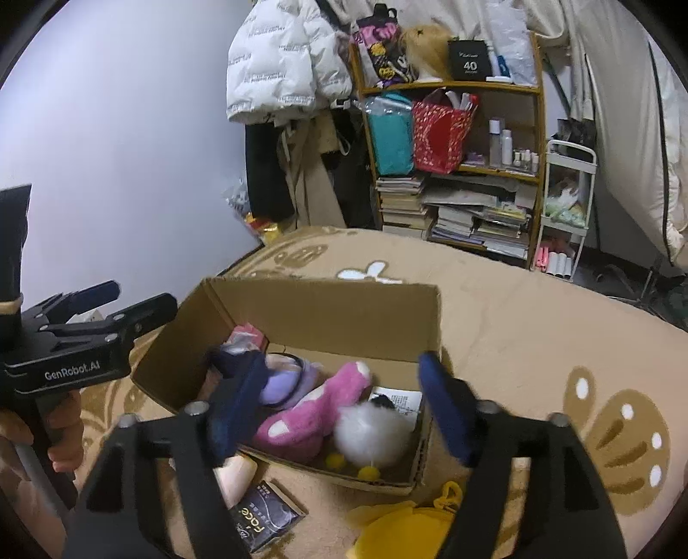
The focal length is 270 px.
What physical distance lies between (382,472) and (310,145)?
1.115 meters

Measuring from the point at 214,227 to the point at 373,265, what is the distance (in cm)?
101.6

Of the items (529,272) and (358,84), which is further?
(358,84)

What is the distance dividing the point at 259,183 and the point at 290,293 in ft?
3.094

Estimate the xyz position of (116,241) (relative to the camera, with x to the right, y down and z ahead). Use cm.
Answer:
(-94.6, -18.2, 79.8)

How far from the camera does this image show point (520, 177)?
0.722 meters

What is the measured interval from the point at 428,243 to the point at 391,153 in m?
0.609

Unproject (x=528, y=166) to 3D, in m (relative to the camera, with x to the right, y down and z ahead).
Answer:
(0.686, -0.439, 0.727)

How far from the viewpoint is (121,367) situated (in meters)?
0.089

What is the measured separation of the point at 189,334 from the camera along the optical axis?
0.249 m

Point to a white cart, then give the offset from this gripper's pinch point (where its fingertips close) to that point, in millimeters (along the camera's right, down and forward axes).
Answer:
[563, 207], offset (777, -312, 532)

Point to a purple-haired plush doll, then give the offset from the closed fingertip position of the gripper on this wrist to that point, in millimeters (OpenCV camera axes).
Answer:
(279, 380), offset (-55, 46, 86)

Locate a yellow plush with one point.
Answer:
(404,529)

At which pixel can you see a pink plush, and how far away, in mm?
(314, 415), 189 mm

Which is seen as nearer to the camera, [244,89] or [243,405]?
[243,405]

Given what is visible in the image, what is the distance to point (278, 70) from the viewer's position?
24.40 inches

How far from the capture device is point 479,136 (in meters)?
0.834

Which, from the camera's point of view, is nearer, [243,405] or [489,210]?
[243,405]

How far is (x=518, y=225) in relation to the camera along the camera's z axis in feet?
2.787

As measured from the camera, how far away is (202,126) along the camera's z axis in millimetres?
920

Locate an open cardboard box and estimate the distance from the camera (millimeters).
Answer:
(326, 309), 245 millimeters

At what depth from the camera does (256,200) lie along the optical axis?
1.073 metres
